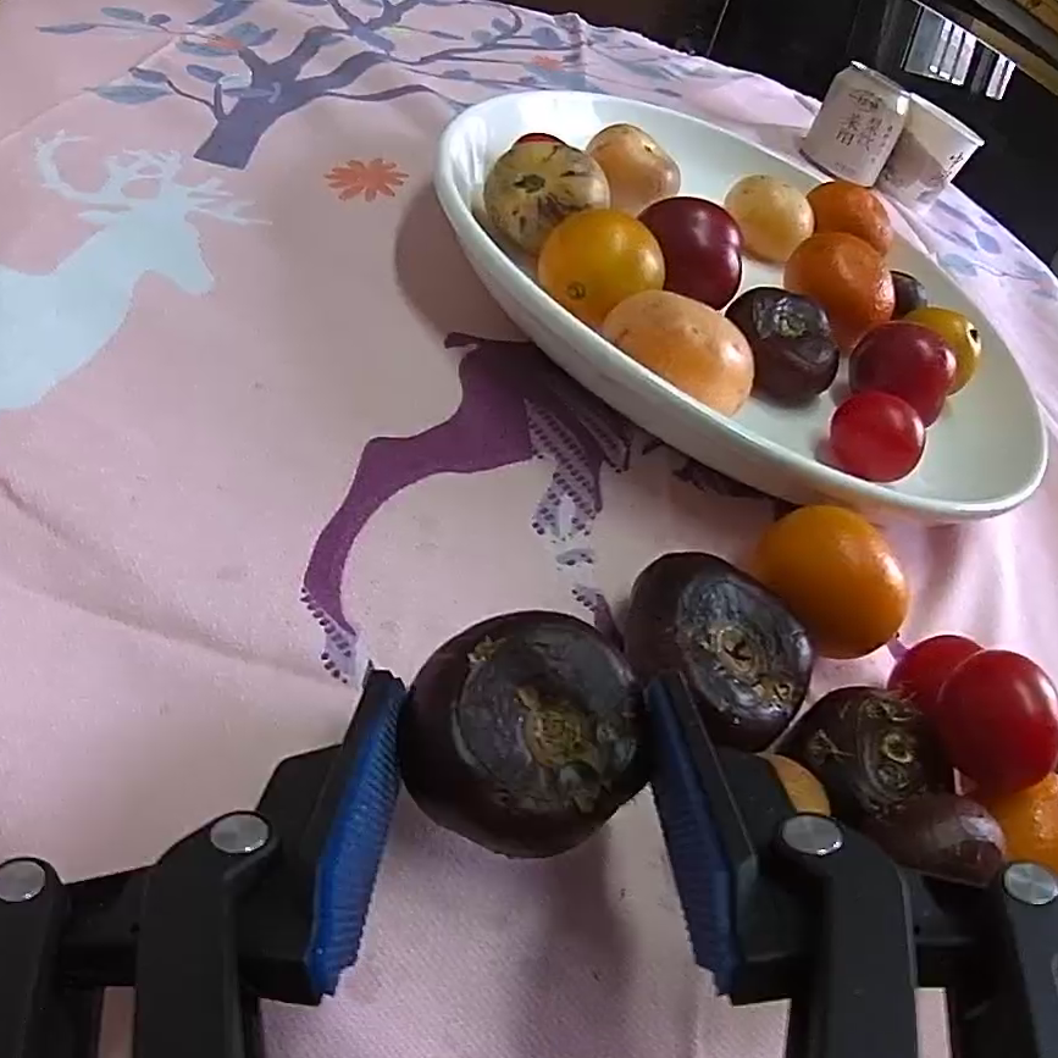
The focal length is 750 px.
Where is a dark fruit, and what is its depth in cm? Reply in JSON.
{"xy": [522, 715], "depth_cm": 10.7}
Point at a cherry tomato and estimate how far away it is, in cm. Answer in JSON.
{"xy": [875, 428], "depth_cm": 20.7}
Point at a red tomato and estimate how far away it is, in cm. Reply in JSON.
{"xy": [997, 715], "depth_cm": 12.3}
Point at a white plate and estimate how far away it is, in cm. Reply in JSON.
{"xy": [984, 461], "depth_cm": 23.9}
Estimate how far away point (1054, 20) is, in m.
0.999
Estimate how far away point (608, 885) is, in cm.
12.6
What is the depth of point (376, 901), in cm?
11.2
